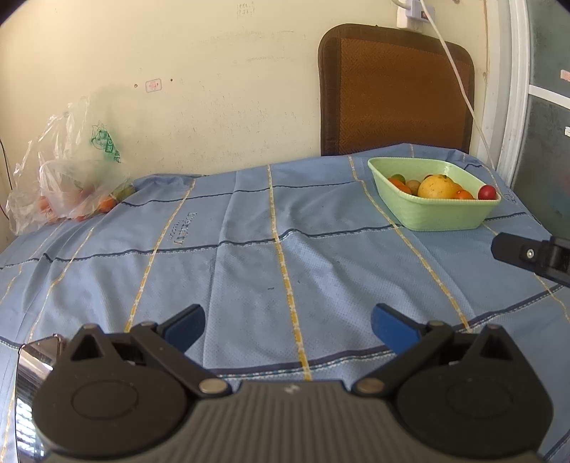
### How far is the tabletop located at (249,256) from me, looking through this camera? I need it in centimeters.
28.5 cm.

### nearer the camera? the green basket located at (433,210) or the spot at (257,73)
The green basket located at (433,210).

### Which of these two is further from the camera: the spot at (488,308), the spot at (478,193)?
The spot at (478,193).

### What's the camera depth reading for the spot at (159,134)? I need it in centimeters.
45.1 cm.

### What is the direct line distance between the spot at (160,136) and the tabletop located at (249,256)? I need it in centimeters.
35.9 cm.

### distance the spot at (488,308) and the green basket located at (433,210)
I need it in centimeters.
13.1 cm.

